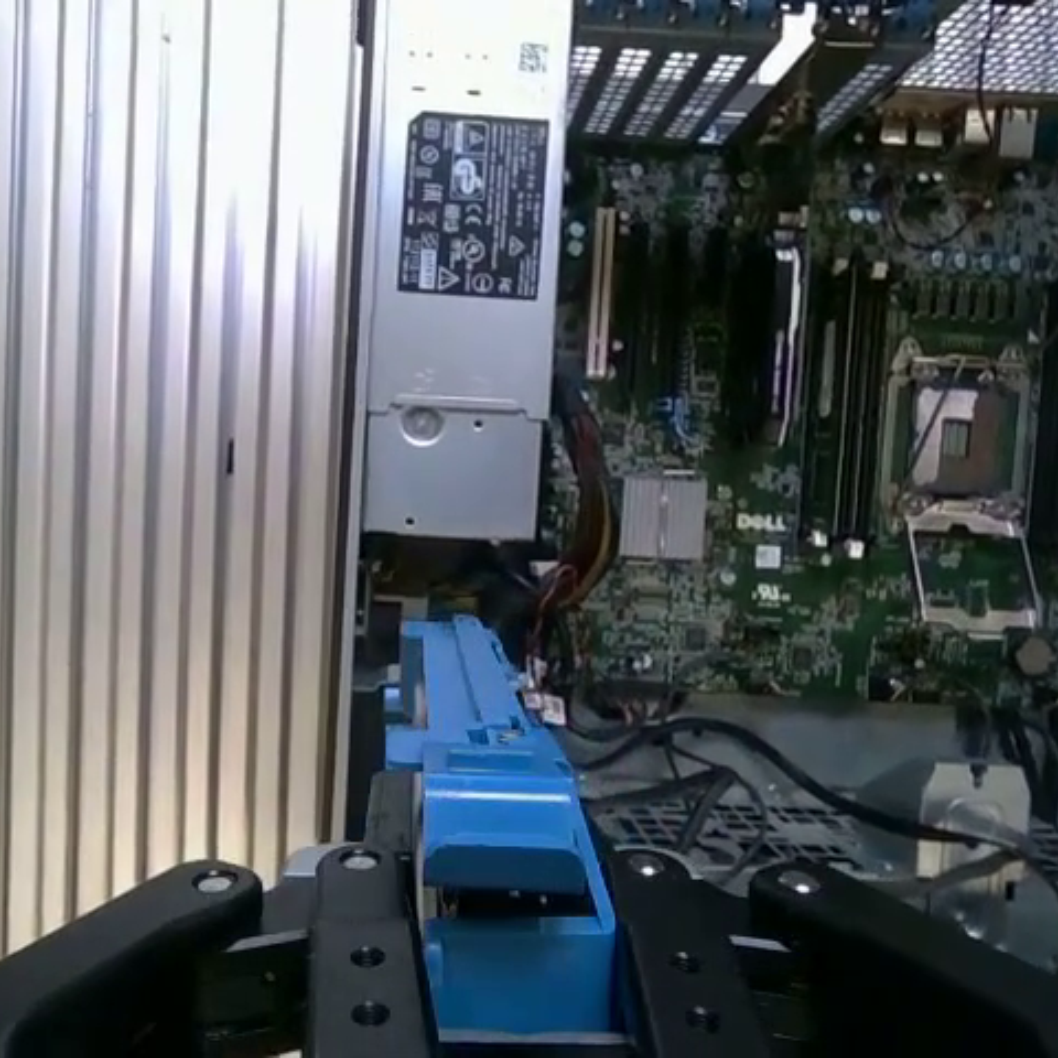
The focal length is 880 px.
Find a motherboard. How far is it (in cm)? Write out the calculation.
Location: (847, 391)
Opposite edges: (833, 150), (833, 699)
Apparent size = 699 - 150 = 549 px
Actual size: about 29.4 cm
Distance = focal length * actual size / apparent size = 880 * 29.4 / 549 = 47.1 cm
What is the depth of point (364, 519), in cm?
32.1
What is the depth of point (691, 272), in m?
0.461
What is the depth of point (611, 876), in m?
0.109
